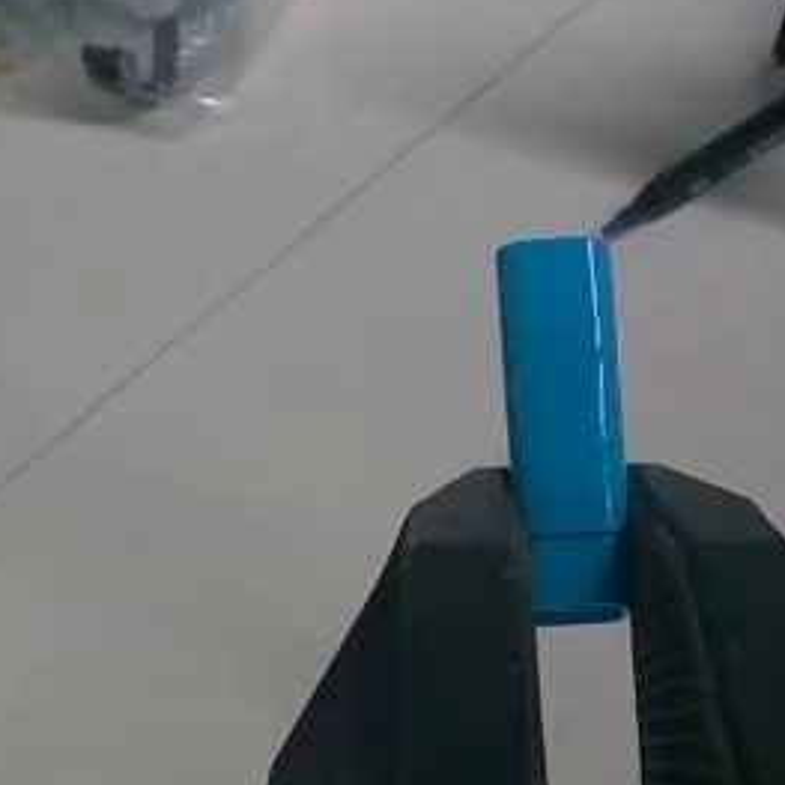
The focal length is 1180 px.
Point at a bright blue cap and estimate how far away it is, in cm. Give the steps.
Location: (556, 279)
Endpoints: (552, 238), (578, 622)
Apparent span = sqrt((578 - 552)**2 + (622 - 238)**2) = 385 px
Actual span ~ 3.4 cm
Depth = focal length * actual span / apparent span = 1180 * 3.4 / 385 = 10.4 cm
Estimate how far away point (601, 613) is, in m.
0.097
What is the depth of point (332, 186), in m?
0.372
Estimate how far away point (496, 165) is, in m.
0.364
